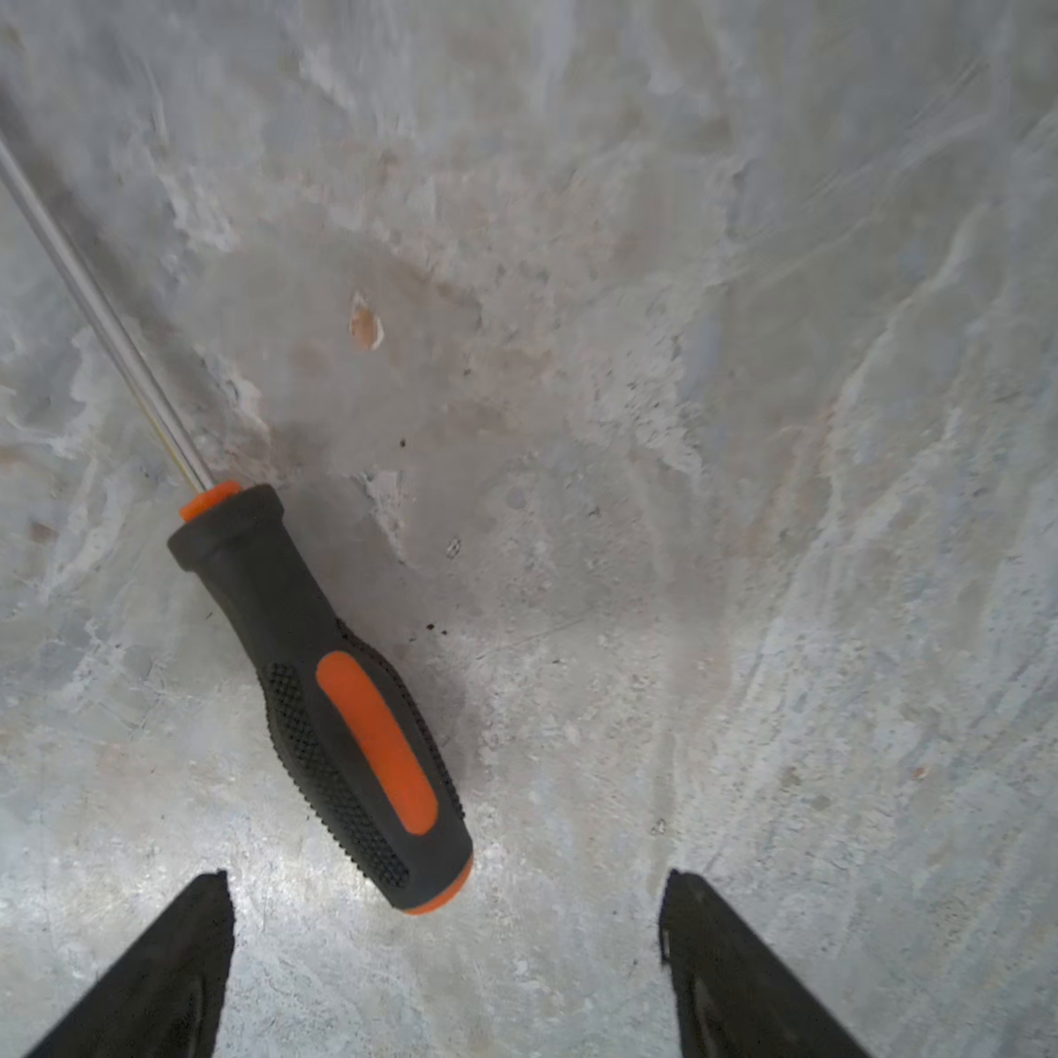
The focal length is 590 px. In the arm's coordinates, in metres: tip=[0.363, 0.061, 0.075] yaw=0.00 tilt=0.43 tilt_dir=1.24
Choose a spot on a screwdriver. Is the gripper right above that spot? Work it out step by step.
Screwdriver: at (347, 729)
Going straight down, the gripper lands at: (436, 791)
Error right in the picture ≈ -0.018 m
Error up in the picture ≈ 0.014 m
Picture right, in the arm's axes = (cos(yaw), sin(yaw)) = (cos(0.00), sin(0.00)) = (1.000, 0.000)
Picture up, in the arm's axes = (-sin(yaw), cos(yaw)) = (0.000, 1.000)
Move = error right × picture right + error up × picture up = -0.018 × (1.000, 0.000) + 0.014 × (0.000, 1.000) = (-0.018, 0.014) m
Target = tip + move = (0.363, 0.061) + (-0.018, 0.014) = (0.345, 0.075) m
Length of the move = √((-0.018)² + 0.014²) = 0.023 m
Lined up (within 0.02 m)? 0.023 ≥ 0.02, so no
